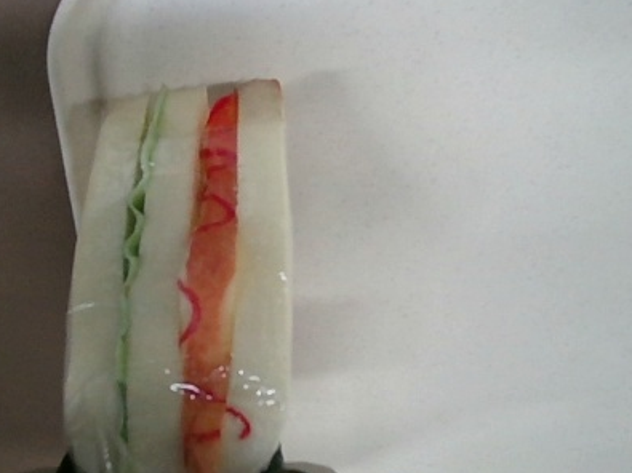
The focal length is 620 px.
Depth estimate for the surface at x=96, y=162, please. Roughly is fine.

14 centimeters

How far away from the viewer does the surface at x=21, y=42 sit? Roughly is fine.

17 centimeters

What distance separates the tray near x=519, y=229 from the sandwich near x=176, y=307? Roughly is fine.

13 centimeters

